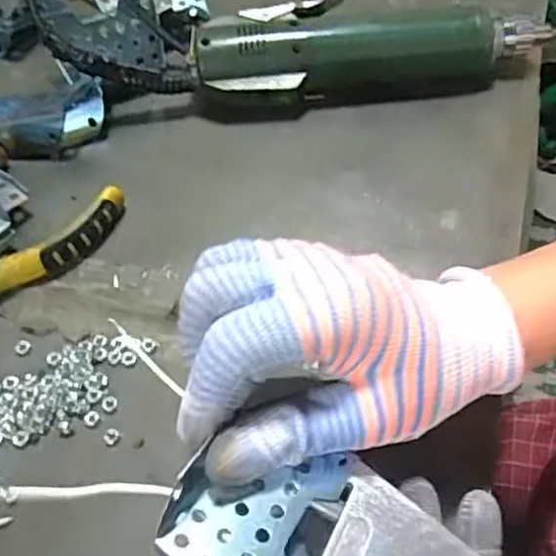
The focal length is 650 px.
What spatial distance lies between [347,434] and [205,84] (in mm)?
263

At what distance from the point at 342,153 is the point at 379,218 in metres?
0.051

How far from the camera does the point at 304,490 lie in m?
0.222

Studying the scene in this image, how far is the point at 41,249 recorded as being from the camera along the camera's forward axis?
1.179 ft

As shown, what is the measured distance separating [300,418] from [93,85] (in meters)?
0.279

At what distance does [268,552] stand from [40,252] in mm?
221

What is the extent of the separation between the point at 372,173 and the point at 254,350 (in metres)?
0.213

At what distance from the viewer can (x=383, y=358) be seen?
0.217m

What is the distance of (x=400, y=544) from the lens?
8.37 inches

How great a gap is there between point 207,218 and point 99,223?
59 mm

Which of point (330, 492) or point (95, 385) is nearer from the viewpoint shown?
point (330, 492)

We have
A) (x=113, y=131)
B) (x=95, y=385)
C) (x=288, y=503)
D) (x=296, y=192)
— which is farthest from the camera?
(x=113, y=131)

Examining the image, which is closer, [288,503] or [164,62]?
[288,503]

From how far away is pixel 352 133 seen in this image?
40.7cm

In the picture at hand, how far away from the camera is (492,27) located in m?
0.409

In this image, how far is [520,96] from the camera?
42.1 centimetres

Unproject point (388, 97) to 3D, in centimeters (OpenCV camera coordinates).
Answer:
(7.3, -11.4, 42.3)

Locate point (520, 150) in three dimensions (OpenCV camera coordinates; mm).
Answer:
(149, -77, 394)

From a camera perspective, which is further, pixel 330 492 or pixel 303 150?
pixel 303 150

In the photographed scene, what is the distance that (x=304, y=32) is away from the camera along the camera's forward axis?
0.407m

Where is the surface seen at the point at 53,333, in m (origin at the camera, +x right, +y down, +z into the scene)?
(-0.113, 0.030, 0.342)

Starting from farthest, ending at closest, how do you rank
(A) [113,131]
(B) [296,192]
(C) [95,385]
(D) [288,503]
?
(A) [113,131]
(B) [296,192]
(C) [95,385]
(D) [288,503]

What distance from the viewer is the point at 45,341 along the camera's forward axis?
13.35 inches
